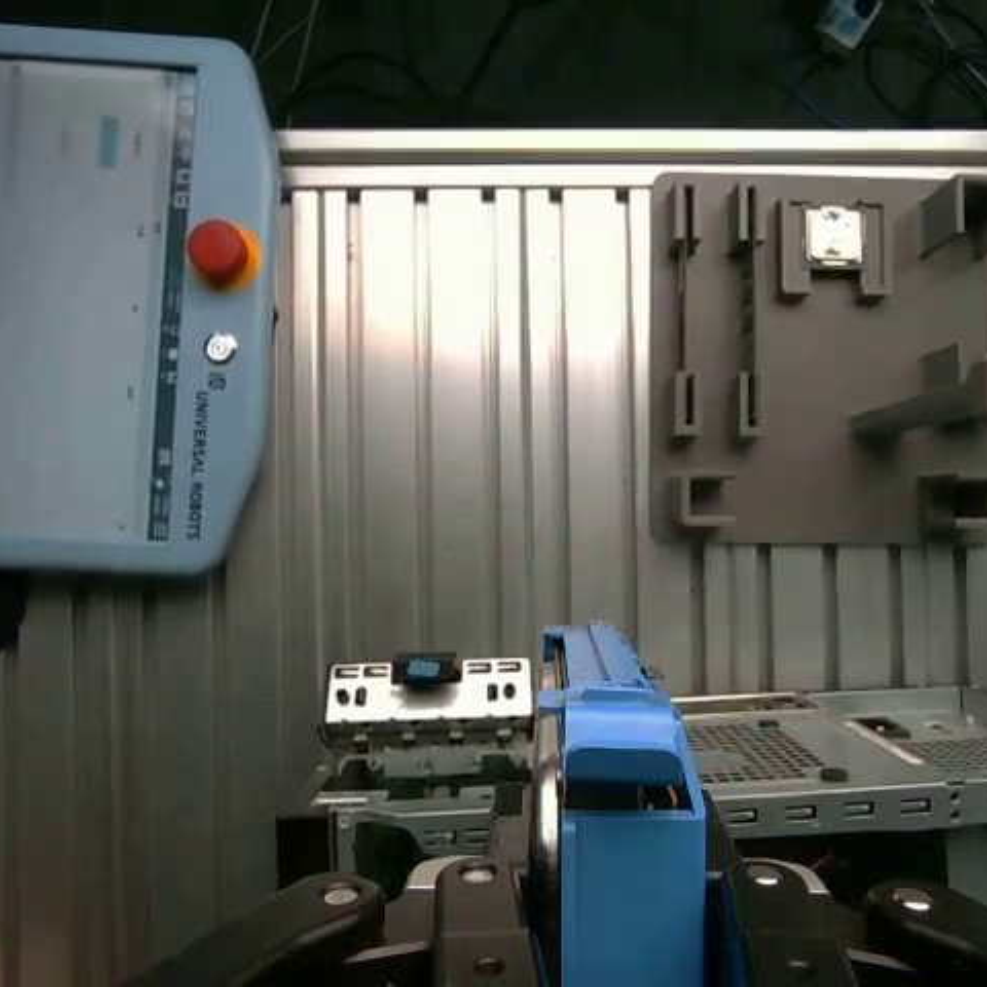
Input: how wide would u say the round knob @ column 216, row 245 is
Don't use digits.
Output: Thirty-one millimetres.
Input: i need the depth for the round knob @ column 216, row 245
Don't use digits.
Output: Four hundred twenty millimetres.
